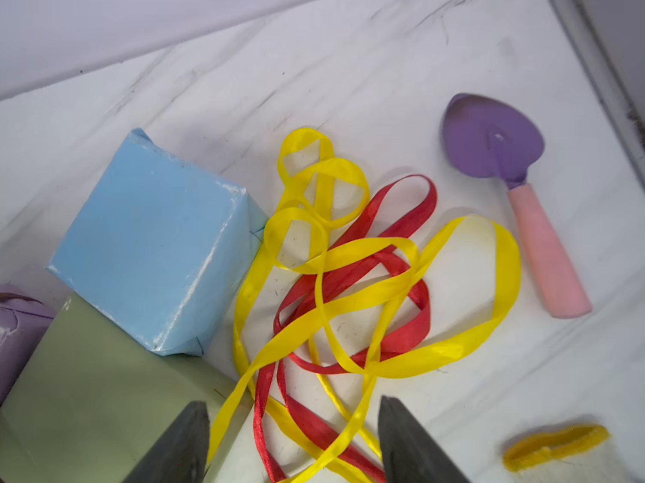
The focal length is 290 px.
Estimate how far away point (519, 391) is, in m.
0.23
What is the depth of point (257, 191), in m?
0.31
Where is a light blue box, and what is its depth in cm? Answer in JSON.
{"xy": [154, 240], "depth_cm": 22.5}
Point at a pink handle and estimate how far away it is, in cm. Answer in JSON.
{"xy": [548, 253], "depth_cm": 22.4}
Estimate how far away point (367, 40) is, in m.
0.33
